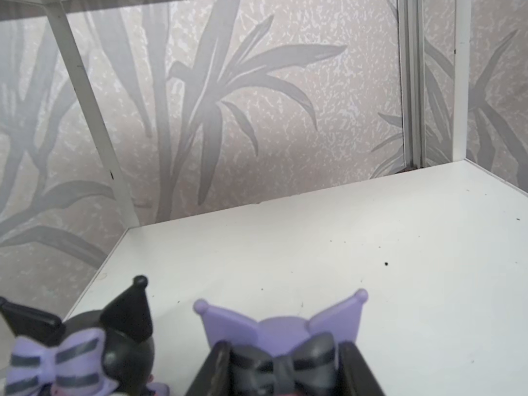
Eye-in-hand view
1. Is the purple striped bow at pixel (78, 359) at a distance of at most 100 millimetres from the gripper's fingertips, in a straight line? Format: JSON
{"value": true}
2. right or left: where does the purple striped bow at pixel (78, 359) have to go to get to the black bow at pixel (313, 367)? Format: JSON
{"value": "right"}
